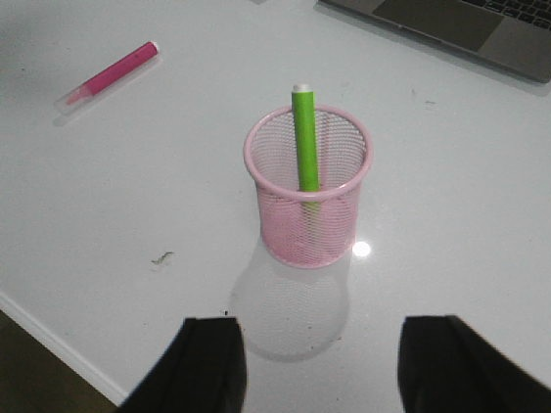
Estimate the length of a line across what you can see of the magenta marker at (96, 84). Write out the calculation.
True size: about 12.7 cm
Opposite edges: (59, 110), (156, 45)
Apparent size = sqrt((156 - 59)^2 + (110 - 45)^2) = 117 px
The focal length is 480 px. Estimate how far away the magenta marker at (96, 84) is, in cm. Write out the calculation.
Depth = focal length * true size / apparent size = 480 * 12.7 / 117 = 52.1 cm
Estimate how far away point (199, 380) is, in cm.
9.1
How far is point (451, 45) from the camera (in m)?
0.552
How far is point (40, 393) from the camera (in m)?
1.008
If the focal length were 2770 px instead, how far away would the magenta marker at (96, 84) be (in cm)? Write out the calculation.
Depth = focal length * true size / apparent size = 2770 * 12.7 / 117 = 300.7 cm
